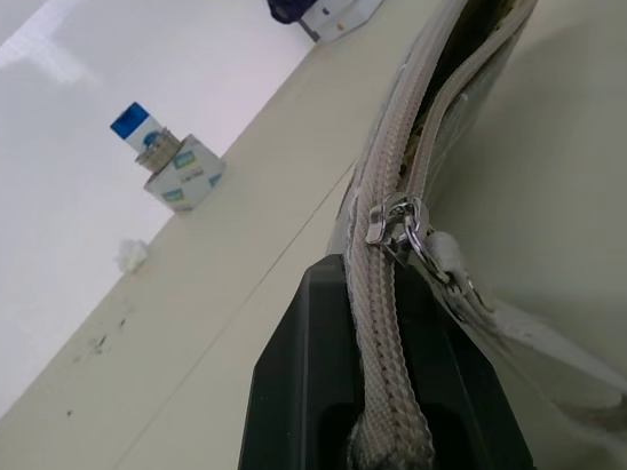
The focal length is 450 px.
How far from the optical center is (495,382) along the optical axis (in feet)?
0.20

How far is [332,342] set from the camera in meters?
0.07

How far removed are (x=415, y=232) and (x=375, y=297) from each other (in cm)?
1.3

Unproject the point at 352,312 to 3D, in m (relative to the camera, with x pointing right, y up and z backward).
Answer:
(0.006, -0.012, -0.068)

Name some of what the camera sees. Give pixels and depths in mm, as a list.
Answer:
- slider (398, 222): 74 mm
- zipper (387, 286): 69 mm

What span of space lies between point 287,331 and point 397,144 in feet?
0.13

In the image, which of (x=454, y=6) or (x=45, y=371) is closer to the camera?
(x=454, y=6)

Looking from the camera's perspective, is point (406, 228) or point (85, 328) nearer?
point (406, 228)

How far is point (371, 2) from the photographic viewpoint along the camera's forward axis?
1.746 feet

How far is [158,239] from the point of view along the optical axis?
0.60 meters

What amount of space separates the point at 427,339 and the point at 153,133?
1.751ft

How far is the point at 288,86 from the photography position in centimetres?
61.7

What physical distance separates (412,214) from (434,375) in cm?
2.6

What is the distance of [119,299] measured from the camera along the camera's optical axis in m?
0.55

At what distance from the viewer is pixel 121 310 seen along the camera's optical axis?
0.51 metres

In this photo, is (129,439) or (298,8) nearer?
(129,439)

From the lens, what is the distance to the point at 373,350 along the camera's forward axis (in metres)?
0.06

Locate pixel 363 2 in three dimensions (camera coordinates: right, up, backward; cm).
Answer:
(5.9, 27.5, -52.9)
